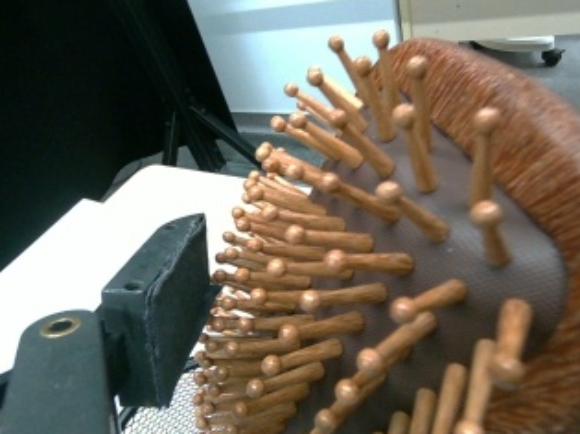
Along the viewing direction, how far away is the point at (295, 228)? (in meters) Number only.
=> 0.074
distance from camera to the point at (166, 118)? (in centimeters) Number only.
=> 146.1
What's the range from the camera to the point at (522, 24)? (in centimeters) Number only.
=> 104.4
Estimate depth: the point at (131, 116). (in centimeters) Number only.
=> 147.3
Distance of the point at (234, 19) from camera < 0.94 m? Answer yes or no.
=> No.
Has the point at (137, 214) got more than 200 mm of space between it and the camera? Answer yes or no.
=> Yes.
